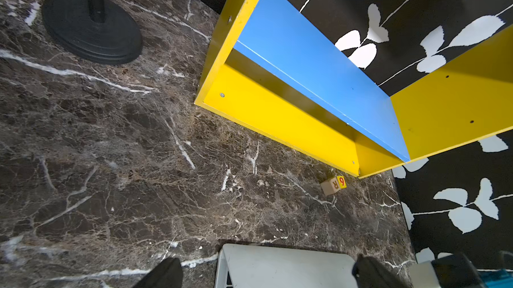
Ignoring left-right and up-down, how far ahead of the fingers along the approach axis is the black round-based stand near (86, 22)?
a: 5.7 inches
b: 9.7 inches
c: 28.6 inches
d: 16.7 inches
b

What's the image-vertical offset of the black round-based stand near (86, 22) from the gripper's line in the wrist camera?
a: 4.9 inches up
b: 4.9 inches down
a

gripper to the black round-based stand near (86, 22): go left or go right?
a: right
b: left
b

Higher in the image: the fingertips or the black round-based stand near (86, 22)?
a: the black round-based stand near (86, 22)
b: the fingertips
a

